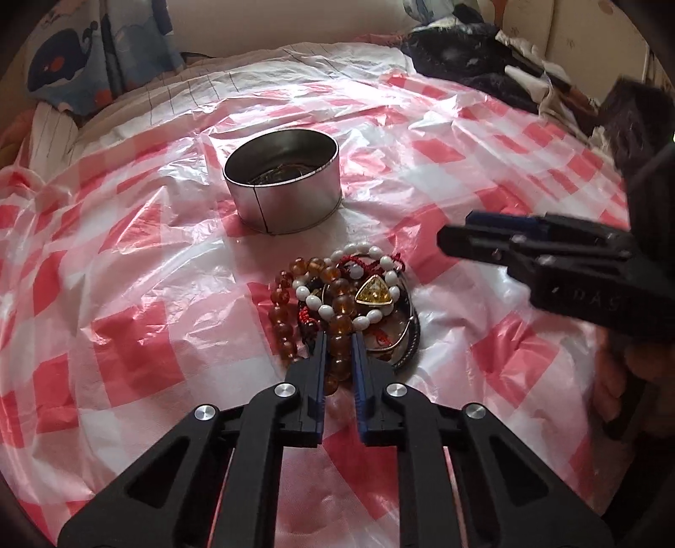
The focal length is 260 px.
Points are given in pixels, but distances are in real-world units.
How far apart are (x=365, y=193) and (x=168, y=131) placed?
0.338 metres

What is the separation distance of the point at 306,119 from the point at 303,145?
123 millimetres

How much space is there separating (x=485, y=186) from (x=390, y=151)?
113 millimetres

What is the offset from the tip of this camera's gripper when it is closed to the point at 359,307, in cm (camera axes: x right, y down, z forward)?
(1.4, -1.5, 2.1)

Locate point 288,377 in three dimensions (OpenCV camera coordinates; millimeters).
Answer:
(-17, 37, 88)

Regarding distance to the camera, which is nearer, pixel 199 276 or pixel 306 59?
pixel 199 276

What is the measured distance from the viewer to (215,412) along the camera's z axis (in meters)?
0.065

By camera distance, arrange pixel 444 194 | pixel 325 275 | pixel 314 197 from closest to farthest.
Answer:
pixel 325 275
pixel 314 197
pixel 444 194

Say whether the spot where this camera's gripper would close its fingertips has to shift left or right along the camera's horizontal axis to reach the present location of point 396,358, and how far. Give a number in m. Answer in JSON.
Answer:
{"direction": "right", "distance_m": 0.035}

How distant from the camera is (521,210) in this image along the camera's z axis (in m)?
0.216

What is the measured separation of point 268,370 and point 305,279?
58 mm

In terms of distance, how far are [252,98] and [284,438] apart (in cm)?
49.4

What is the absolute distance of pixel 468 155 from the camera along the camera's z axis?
267mm

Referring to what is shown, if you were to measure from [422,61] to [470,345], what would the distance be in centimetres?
82.5

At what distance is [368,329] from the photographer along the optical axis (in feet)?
0.498

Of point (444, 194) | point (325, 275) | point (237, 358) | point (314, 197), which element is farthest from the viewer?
point (444, 194)

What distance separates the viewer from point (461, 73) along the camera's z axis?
1.688ft

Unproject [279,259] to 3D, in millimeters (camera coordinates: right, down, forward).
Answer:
(-41, -11, 190)

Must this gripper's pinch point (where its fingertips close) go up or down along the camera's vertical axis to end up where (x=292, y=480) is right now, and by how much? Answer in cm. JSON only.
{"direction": "down", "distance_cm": 6.6}

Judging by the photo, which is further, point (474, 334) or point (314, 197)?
point (314, 197)

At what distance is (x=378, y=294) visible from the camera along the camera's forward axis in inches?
6.07

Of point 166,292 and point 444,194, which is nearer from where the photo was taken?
point 166,292

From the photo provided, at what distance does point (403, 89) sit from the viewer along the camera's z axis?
0.476 meters

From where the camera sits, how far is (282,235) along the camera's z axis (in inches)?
8.13

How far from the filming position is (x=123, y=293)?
12.6cm

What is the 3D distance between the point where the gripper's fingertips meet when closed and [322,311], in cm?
1.9

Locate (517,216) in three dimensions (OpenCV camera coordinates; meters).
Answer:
(0.121, -0.039, 0.139)
